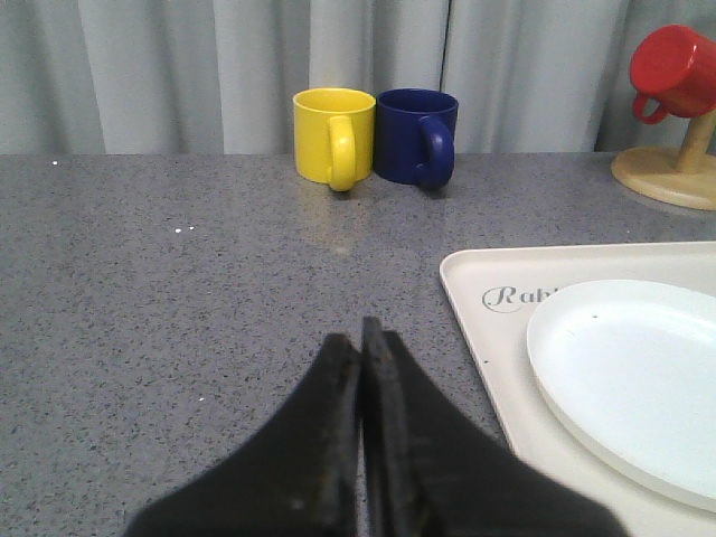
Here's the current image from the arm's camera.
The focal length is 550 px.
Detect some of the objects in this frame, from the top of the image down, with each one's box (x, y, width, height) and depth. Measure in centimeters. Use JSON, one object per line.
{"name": "red mug", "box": [630, 25, 86, 99], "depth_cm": 50.5}
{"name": "yellow mug", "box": [293, 88, 83, 103], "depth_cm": 54.3}
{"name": "dark blue mug", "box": [374, 88, 84, 102], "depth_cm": 56.1}
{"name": "wooden mug holder", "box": [611, 111, 105, 99], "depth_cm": 60.8}
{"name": "beige tray", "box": [440, 242, 276, 295], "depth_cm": 42.2}
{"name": "white plate", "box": [527, 280, 189, 231], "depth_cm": 35.7}

